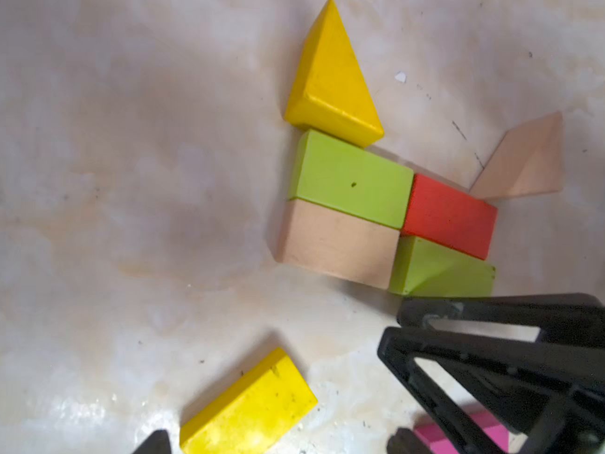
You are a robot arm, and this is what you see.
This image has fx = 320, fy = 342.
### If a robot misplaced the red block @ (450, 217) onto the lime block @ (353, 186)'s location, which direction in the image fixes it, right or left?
right

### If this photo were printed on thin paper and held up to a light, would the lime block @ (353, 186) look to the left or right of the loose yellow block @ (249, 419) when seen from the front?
right

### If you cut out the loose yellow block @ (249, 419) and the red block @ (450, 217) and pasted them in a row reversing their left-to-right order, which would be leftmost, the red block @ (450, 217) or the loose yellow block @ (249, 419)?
the red block

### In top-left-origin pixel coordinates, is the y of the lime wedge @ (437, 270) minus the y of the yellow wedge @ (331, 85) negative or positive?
positive

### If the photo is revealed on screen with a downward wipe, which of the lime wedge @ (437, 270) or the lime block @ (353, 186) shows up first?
the lime block

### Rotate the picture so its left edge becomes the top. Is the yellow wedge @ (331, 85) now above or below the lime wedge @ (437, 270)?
above

